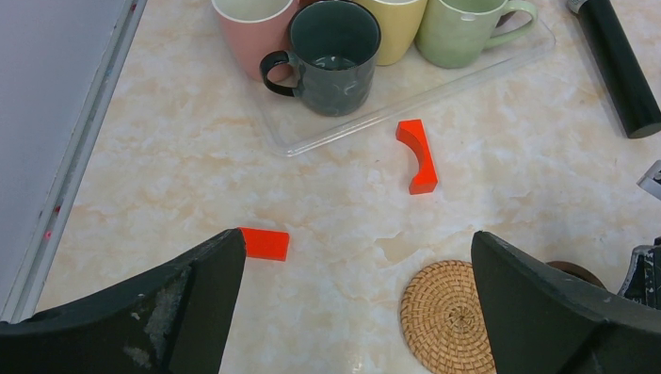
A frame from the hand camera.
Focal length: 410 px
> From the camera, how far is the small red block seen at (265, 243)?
388 millimeters
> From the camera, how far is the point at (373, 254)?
394 millimeters
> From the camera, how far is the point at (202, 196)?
422 millimeters
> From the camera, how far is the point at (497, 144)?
443 millimeters
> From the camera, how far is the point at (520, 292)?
101 millimeters
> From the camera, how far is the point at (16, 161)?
429 millimeters
